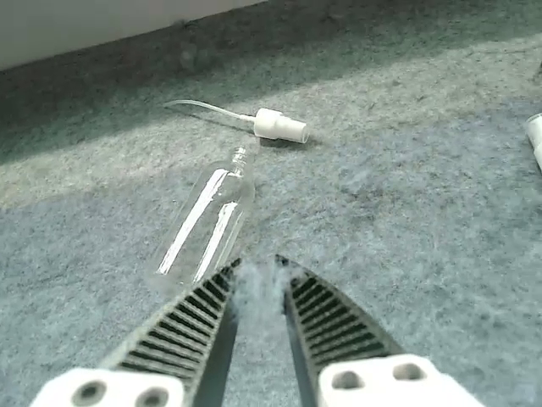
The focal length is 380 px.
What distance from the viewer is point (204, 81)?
37.4 cm

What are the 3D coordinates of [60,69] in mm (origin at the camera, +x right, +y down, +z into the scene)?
(-235, -149, 428)

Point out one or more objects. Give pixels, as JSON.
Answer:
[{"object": "clear topless bottle", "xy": [203, 225]}]

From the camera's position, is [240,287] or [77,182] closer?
[240,287]

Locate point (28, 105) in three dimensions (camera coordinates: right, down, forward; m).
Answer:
(-0.253, -0.101, 0.398)

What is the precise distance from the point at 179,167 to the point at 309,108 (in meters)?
0.121

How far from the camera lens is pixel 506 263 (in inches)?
8.98

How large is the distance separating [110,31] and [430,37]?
1.135 feet

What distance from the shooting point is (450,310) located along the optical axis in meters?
0.218

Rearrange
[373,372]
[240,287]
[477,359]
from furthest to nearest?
1. [477,359]
2. [240,287]
3. [373,372]

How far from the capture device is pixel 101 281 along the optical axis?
0.266 metres

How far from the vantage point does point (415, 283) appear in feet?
0.753

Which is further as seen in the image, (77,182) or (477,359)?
(77,182)

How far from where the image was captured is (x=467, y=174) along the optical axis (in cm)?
26.6

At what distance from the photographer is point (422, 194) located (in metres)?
0.263

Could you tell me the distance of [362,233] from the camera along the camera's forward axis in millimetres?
254

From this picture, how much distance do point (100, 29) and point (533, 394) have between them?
503 mm

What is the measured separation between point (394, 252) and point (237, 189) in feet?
0.367
